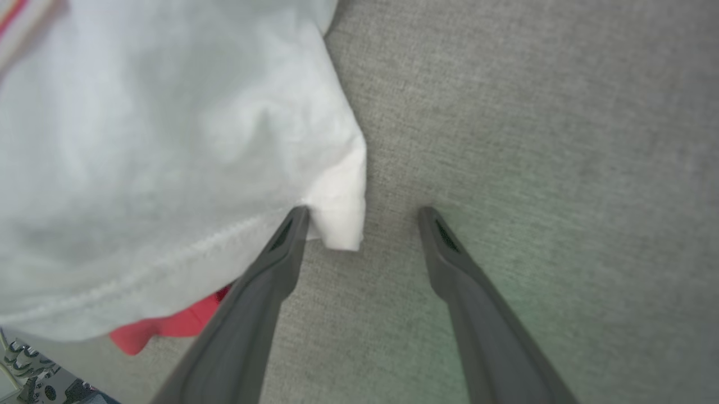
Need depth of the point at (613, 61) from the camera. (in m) About 0.084m.
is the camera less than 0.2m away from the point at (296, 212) Yep
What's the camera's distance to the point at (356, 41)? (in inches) About 3.7in.
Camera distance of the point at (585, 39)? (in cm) About 8.5cm from the camera.
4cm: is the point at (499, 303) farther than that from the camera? Yep
